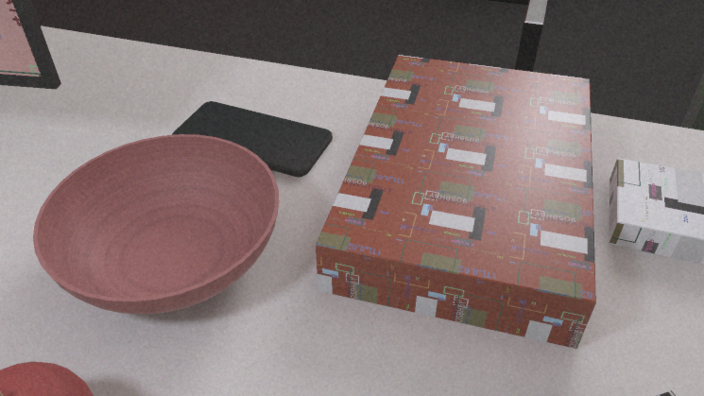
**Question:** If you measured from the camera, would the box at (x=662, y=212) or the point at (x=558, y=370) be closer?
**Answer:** The point at (x=558, y=370)

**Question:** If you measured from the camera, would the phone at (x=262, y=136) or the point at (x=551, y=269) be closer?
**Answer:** The point at (x=551, y=269)

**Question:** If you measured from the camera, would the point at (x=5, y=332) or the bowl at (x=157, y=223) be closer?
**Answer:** The point at (x=5, y=332)

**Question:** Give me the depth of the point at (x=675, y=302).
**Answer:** Roughly 18.6 inches

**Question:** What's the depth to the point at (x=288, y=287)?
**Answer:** Roughly 19.0 inches

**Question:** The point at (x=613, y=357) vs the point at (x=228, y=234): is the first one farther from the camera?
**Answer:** No

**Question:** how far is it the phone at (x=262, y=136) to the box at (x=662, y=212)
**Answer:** Roughly 14.5 inches

